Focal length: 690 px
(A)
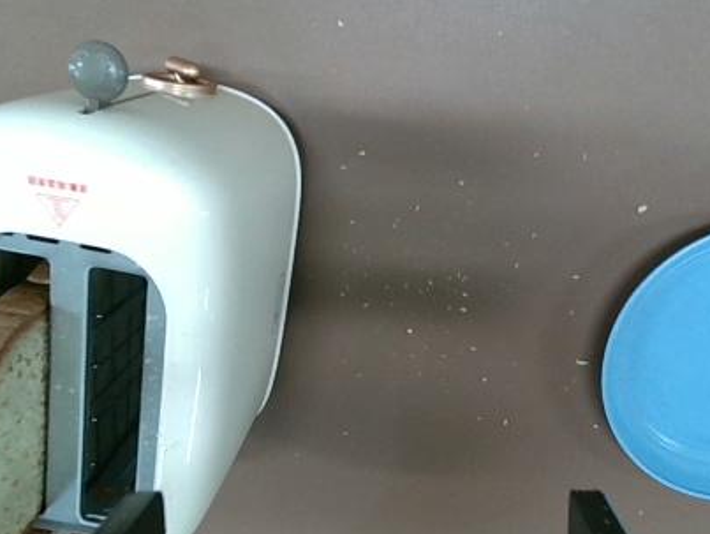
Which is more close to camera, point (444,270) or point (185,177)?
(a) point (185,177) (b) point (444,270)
a
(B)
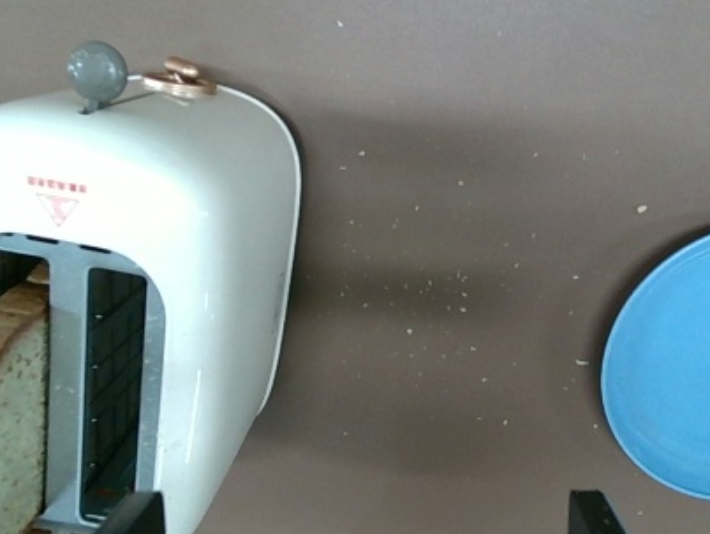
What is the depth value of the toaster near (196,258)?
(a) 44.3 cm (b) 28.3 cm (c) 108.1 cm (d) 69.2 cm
b
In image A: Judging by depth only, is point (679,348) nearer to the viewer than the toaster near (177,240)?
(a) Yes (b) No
b
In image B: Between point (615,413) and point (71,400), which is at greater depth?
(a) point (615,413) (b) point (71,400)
a
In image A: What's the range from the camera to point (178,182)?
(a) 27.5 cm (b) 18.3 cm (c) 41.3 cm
a
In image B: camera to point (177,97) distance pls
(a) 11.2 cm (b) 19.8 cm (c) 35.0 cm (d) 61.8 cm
c
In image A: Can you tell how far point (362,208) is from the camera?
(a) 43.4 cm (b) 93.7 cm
a
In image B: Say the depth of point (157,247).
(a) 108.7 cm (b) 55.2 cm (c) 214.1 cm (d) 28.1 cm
d
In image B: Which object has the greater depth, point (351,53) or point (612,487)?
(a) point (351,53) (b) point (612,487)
b
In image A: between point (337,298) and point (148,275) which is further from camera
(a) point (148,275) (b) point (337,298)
b
